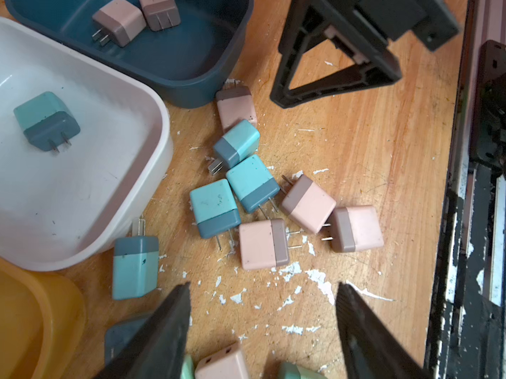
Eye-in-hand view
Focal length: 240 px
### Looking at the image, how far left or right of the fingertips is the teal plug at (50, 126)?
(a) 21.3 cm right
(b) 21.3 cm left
b

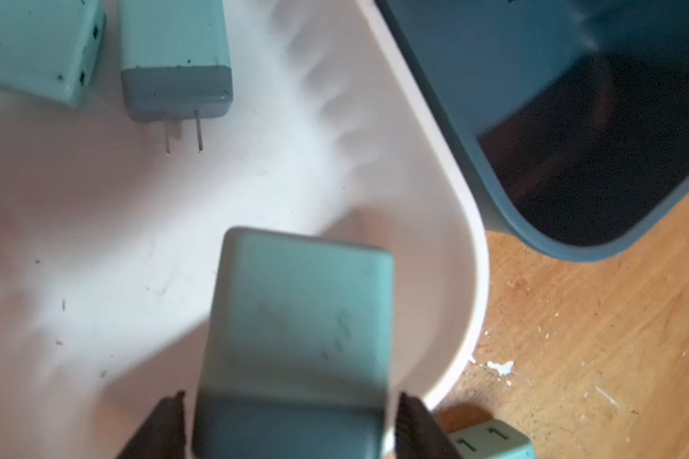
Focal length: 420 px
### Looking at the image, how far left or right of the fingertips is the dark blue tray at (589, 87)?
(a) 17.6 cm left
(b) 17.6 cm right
b

